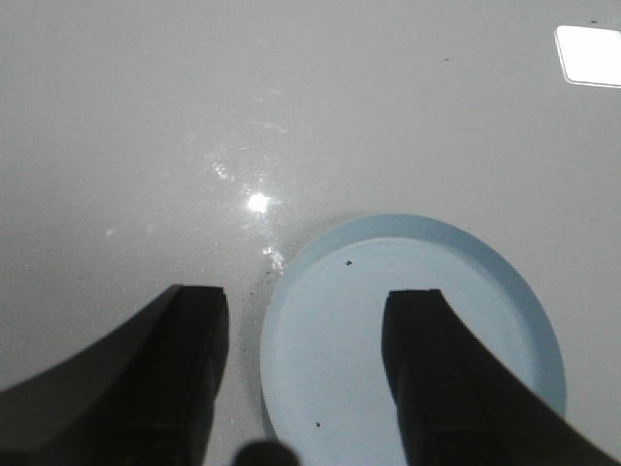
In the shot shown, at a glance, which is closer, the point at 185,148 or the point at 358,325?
the point at 358,325

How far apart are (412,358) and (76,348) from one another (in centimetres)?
26.2

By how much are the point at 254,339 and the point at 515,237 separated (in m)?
0.201

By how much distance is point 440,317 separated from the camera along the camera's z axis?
3.99 inches

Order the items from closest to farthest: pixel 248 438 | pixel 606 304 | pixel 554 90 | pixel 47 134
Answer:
pixel 248 438
pixel 606 304
pixel 47 134
pixel 554 90

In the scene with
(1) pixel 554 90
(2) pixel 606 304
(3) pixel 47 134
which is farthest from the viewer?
(1) pixel 554 90

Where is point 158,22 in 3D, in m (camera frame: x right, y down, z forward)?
(-0.132, -0.163, 0.414)

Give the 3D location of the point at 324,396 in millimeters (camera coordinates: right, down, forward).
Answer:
(8, 111, 287)

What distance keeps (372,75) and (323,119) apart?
0.065 meters

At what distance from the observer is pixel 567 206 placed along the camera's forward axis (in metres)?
0.364

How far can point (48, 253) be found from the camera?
31.4cm

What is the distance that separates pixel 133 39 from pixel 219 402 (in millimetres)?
300

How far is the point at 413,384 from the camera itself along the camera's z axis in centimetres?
8.4

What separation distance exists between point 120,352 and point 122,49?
1.224 feet

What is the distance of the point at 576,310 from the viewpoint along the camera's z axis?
0.328 m

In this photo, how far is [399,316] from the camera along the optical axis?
0.103 meters

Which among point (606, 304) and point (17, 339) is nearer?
point (17, 339)

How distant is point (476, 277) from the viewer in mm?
333

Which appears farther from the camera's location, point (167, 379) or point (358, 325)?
point (358, 325)

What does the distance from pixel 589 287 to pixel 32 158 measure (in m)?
0.406

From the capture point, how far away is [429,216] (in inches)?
13.79

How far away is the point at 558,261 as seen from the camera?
343 mm

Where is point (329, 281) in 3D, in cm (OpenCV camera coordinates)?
(1.2, 4.7, 32.1)
